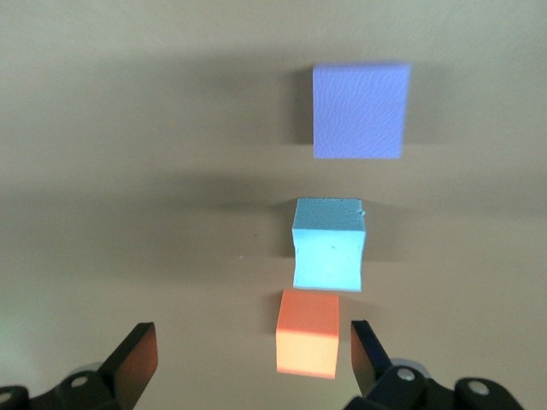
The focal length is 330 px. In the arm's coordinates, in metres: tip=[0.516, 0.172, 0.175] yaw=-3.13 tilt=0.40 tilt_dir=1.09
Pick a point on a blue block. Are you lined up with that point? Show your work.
Blue block: pixel (360, 98)
Going straight down, the gripper lands at: (297, 188)
Gap right in the image ≈ 0.047 m
Gap up in the image ≈ 0.093 m
Image right, in the arm's axes = (cos(yaw), sin(yaw)) = (cos(-3.13), sin(-3.13)) = (-1.000, -0.012)
Image up, in the arm's axes = (-sin(yaw), cos(yaw)) = (0.012, -1.000)
Move = gap right × image right + gap up × image up = 0.047 × (-1.000, -0.012) + 0.093 × (0.012, -1.000) = (-0.046, -0.094) m
Target = tip + move = (0.516, 0.172) + (-0.046, -0.094) = (0.470, 0.078) m
Length of the move = √((-0.046)² + (-0.094)²) = 0.105 m
Lined up (within 0.02 m)? 0.105 ≥ 0.02, so no
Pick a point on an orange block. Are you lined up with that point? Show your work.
Orange block: pixel (306, 332)
Going straight down, the gripper lands at: (297, 188)
Gap right in the image ≈ 0.017 m
Gap up in the image ≈ -0.135 m
Image right, in the arm's axes = (cos(yaw), sin(yaw)) = (cos(-3.13), sin(-3.13)) = (-1.000, -0.012)
Image up, in the arm's axes = (-sin(yaw), cos(yaw)) = (0.012, -1.000)
Move = gap right × image right + gap up × image up = 0.017 × (-1.000, -0.012) + (-0.135) × (0.012, -1.000) = (-0.019, 0.135) m
Target = tip + move = (0.516, 0.172) + (-0.019, 0.135) = (0.497, 0.307) m
Length of the move = √((-0.019)² + 0.135²) = 0.136 m
Lined up (within 0.02 m)? 0.136 ≥ 0.02, so no
